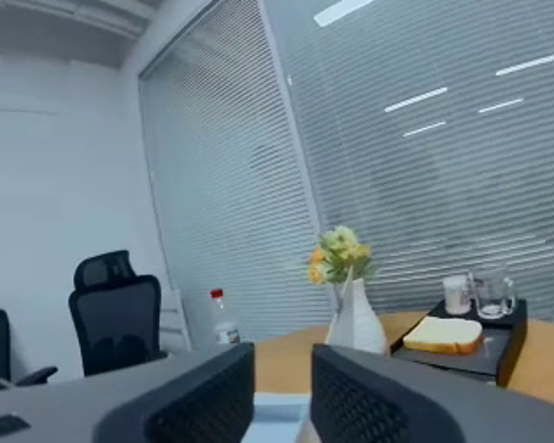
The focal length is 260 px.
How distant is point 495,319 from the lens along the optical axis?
1.345 feet

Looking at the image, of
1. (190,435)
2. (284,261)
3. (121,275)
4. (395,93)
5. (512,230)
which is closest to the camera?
(190,435)

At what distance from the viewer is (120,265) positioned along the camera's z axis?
1.216 m

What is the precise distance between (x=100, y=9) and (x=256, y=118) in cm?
156.8

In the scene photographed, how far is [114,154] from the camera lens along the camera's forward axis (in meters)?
1.719

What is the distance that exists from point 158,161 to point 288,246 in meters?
1.081

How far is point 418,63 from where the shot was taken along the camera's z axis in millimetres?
719

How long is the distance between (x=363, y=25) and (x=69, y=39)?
2239 millimetres

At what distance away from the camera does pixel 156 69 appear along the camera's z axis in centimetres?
157.8

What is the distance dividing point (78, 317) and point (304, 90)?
154.8cm

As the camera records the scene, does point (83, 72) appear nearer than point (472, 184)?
No

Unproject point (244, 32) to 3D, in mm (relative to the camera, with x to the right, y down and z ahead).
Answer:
(-165, -926, 1120)

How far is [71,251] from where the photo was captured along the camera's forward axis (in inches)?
54.11

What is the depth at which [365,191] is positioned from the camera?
885mm

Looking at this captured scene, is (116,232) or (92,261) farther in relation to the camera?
(116,232)

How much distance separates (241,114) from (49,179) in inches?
50.74

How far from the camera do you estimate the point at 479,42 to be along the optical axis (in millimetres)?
593

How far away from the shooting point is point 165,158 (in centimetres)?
156.1

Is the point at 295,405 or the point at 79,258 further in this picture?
the point at 79,258

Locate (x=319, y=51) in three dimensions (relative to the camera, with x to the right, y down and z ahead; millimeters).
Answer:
(164, -665, 912)

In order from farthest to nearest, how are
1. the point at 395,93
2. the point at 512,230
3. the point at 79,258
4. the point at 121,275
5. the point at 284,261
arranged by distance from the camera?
1. the point at 79,258
2. the point at 121,275
3. the point at 284,261
4. the point at 395,93
5. the point at 512,230

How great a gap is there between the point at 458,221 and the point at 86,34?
284.0 cm

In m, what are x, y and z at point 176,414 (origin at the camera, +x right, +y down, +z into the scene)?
(-0.028, 0.054, 0.062)
